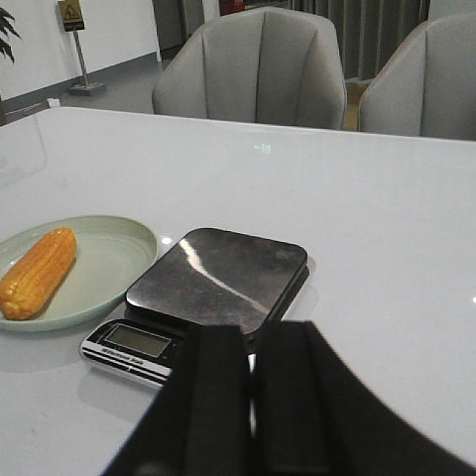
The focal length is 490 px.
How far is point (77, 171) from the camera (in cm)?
80.3
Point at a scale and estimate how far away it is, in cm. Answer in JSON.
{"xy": [219, 278], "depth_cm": 45.0}
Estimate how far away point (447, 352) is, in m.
0.408
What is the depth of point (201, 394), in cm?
9.0
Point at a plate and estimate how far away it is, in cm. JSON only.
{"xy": [116, 252], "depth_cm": 55.8}
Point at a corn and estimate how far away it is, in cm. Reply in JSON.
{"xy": [26, 288], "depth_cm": 45.3}
